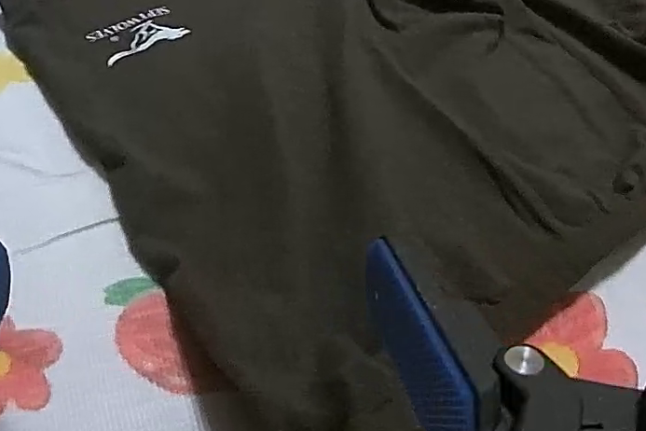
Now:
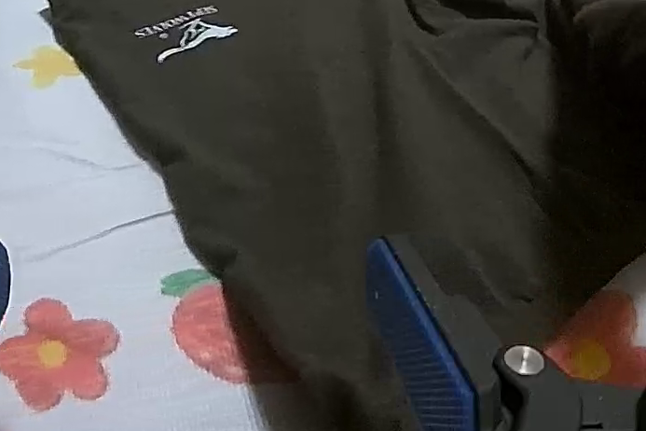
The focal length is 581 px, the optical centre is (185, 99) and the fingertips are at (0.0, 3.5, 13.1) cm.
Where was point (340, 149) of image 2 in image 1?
[291, 151]
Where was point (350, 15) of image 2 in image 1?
[307, 12]
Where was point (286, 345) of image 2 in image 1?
[226, 355]
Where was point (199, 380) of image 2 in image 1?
[141, 390]
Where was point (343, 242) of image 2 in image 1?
[294, 246]
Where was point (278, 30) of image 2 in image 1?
[231, 30]
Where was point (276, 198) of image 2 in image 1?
[221, 203]
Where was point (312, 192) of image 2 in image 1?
[260, 197]
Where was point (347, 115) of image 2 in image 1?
[299, 115]
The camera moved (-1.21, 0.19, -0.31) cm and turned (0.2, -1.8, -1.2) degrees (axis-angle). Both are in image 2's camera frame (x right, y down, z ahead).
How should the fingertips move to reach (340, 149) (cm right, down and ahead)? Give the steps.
In image 1: (291, 151)
Lens distortion: too large to triangulate
Depth ≈ 18.7 cm
Right of the camera = (x − centre x) × depth ÷ focal length = (340 − 185) × 18.7 ÷ 581 = 5.0 cm
Down from the camera = (y − centre y) × depth ÷ focal length = (149 − 99) × 18.7 ÷ 581 = 1.6 cm
From the fingertips = (right, down, depth) − fingertips = (5.0, 1.6, 18.7) − (0.0, 3.5, 13.1) = (5.0, -1.9, 5.6) cm
Between the fingers? no
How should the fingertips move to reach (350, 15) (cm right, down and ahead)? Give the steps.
In image 1: (307, 12)
Lens distortion: too large to triangulate
Depth ≈ 25.0 cm
Right of the camera ≈ 7.4 cm
Down from the camera ≈ -3.8 cm
From the fingertips = (right, down, depth) − fingertips = (7.4, -3.8, 25.0) − (0.0, 3.5, 13.1) = (7.4, -7.3, 11.9) cm
Between the fingers? no
